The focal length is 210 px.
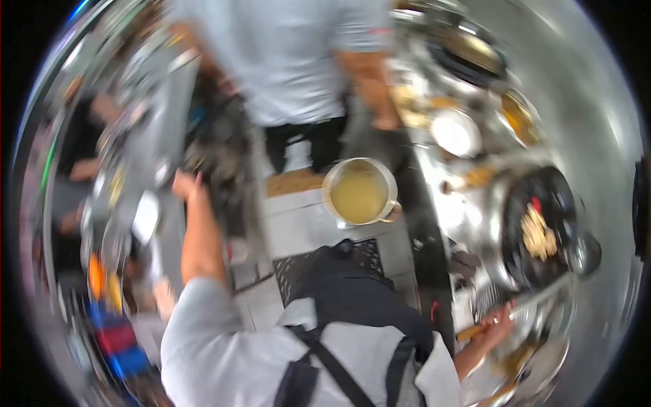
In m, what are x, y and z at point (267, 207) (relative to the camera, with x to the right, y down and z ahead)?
(-0.435, -0.004, 1.397)

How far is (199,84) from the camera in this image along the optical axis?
2.992 ft

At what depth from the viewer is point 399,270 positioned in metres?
1.29

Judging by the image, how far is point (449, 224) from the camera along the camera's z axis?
0.60 metres

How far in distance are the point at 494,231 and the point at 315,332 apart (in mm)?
651

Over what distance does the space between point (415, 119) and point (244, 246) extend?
111.5 centimetres

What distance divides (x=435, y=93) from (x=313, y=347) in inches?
37.50

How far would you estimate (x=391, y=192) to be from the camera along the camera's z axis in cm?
78.6

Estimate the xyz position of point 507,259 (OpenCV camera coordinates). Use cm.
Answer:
(59.1, 17.2, 49.2)

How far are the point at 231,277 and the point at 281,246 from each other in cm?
53.0

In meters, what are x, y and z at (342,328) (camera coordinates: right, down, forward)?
(0.015, 0.158, 0.243)

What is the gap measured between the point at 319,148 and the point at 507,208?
3.577 feet

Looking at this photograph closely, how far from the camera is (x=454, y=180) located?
0.60 metres

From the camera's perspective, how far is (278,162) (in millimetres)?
1343

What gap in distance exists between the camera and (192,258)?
1.095 ft

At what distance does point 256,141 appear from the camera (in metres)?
1.36

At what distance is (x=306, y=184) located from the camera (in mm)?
1501

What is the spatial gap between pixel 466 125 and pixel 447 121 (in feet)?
0.26
